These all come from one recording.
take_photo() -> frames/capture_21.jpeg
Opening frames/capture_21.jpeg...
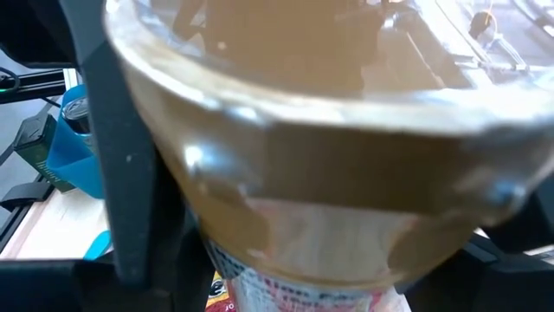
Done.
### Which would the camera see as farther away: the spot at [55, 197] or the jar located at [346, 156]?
The spot at [55, 197]

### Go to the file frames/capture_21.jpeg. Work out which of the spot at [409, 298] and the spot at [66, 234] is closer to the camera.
The spot at [409, 298]

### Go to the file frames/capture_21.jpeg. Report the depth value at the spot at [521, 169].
44 mm

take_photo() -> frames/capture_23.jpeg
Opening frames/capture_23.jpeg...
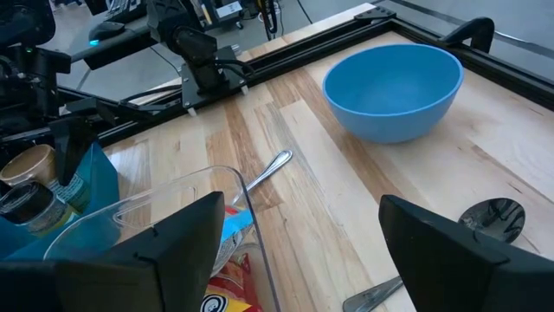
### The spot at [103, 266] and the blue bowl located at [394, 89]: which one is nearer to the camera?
The spot at [103, 266]

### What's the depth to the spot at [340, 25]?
587 mm

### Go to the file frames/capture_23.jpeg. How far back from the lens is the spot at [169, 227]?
74 mm

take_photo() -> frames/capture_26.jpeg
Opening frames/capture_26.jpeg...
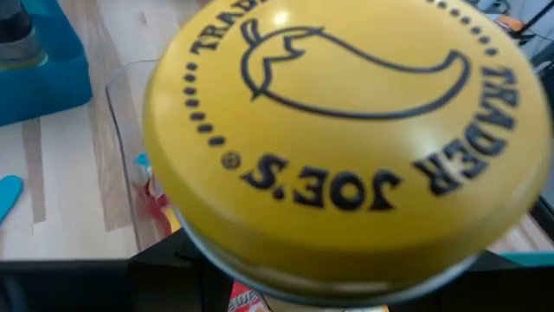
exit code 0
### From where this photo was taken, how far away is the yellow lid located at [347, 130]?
54 mm

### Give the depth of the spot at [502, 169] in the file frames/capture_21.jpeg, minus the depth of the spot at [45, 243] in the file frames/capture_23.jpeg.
-262 mm

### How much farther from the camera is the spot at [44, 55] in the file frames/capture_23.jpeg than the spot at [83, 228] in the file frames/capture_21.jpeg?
68 mm

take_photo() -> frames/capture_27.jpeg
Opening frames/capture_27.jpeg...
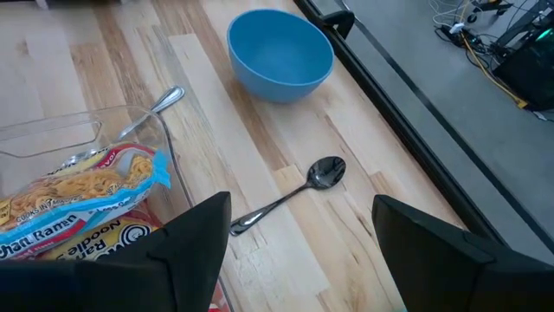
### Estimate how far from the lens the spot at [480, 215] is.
389 mm

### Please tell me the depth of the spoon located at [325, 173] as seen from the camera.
358 mm

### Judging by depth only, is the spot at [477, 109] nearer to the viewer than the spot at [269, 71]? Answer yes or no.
No

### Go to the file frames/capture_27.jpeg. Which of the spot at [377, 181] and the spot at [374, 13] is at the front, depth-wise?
The spot at [377, 181]

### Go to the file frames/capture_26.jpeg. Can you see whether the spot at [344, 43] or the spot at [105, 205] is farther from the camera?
The spot at [105, 205]

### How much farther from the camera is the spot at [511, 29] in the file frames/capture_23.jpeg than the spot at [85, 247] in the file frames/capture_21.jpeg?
1668 mm

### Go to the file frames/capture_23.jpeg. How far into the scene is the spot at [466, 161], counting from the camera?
299 mm

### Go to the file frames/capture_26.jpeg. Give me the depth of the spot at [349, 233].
48 mm

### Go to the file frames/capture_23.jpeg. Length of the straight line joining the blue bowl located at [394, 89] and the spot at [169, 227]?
377 mm

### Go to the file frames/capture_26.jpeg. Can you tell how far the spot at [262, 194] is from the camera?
52 mm

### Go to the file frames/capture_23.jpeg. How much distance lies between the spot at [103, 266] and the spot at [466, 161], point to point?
343 mm

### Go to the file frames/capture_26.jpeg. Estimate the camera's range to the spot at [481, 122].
54 mm

